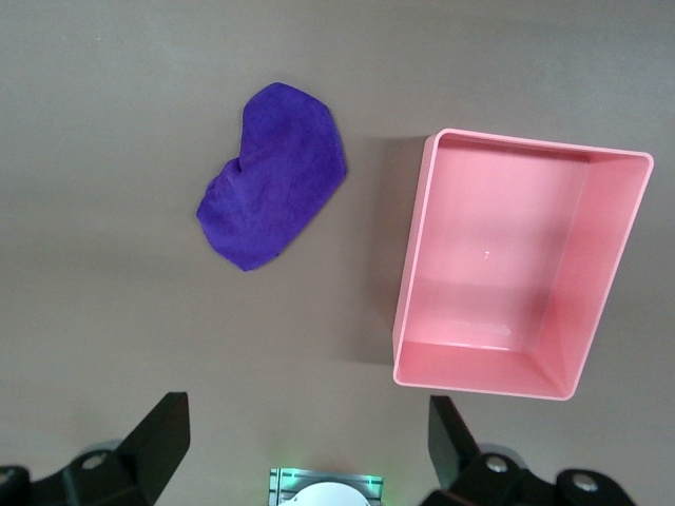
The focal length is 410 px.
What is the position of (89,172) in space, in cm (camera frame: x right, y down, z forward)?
(-33.5, -11.0, 54.0)

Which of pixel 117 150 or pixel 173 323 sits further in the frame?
pixel 173 323

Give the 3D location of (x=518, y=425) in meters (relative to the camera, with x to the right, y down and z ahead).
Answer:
(0.291, 0.279, 0.661)

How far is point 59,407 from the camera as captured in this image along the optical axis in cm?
65.9

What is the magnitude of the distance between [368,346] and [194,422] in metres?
0.316

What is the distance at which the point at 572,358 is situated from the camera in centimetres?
53.0

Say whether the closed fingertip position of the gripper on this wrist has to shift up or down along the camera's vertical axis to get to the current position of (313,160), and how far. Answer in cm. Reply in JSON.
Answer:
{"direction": "up", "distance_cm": 18.2}

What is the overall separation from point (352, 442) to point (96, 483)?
25.15 inches

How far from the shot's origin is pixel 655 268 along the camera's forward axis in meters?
0.575

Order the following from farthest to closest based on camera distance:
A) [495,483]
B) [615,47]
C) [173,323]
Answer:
[173,323] → [615,47] → [495,483]

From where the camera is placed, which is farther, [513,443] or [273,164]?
[513,443]

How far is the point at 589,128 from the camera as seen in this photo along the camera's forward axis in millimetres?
517

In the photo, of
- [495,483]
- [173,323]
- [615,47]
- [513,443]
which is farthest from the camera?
[513,443]

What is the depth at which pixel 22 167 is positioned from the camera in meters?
0.538

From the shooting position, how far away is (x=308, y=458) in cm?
68.8

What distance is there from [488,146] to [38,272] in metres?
0.652

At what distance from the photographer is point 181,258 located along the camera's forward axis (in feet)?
1.896

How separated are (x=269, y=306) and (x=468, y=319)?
0.295m

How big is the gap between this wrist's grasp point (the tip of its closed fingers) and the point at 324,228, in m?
0.411

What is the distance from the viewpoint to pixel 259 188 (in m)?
0.532

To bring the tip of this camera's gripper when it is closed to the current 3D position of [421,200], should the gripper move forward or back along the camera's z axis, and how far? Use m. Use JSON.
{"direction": "forward", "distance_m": 0.313}

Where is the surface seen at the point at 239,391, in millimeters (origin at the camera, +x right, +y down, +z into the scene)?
(-159, 218, 647)

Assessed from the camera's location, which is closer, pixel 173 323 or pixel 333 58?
pixel 333 58

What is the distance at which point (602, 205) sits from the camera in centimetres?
49.9

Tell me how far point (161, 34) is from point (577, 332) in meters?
0.640

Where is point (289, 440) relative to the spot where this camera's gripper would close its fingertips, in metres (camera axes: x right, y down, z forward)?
(-0.074, 0.249, 0.512)

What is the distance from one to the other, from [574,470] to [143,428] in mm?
120
